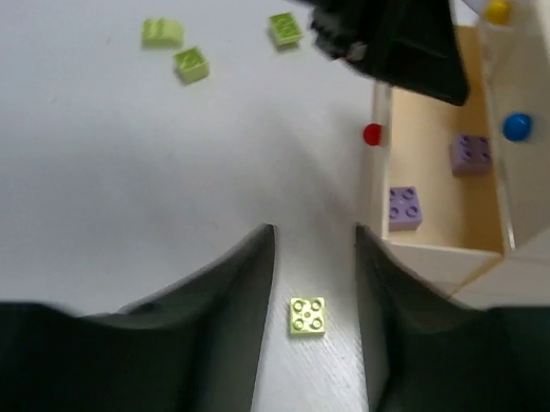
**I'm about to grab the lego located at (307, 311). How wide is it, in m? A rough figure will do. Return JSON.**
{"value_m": 0.03}

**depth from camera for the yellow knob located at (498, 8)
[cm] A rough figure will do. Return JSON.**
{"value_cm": 31}

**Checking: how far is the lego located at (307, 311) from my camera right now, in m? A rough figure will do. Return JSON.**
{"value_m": 0.37}

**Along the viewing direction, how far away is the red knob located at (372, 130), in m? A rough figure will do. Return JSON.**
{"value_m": 0.34}

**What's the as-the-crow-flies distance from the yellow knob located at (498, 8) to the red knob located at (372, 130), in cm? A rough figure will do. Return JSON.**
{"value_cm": 13}

